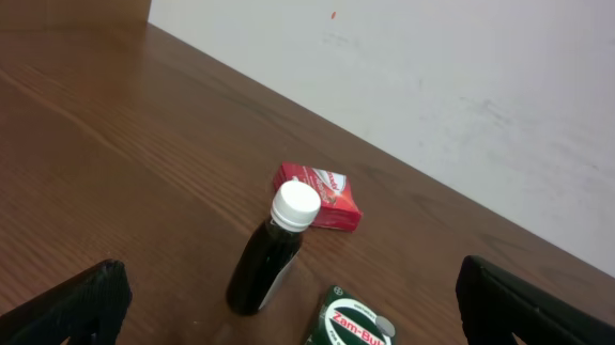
**Question:** Based on the hand-eye camera, up or down to aim at the green Zam-Buk box at (350,325)?
**Answer:** Needs to go down.

**Question:** In the direction the gripper is pointing, how far off is the red box at (340,215) (centimeters)?
**Answer:** That'd be 23.7 cm.

**Question:** How far in front of the tool tip does the dark bottle sit along the tool axis, ignoring sideways offset (centimeters)?
**Answer:** The dark bottle: 10.8 cm.

**Question:** Distance, please: fingertips to the white cap at (295,207). (in centimeters)
**Answer:** It measures 12.2 cm.

**Question:** Question for the scene: gripper goes 20 cm ahead in its facing direction — is the green Zam-Buk box at (350,325) still beyond it? Reply YES or NO.
**Answer:** NO.

**Question:** If the jaws kept going straight ahead, would they pass within 5 cm of the dark bottle? Reply YES or NO.
**Answer:** NO.

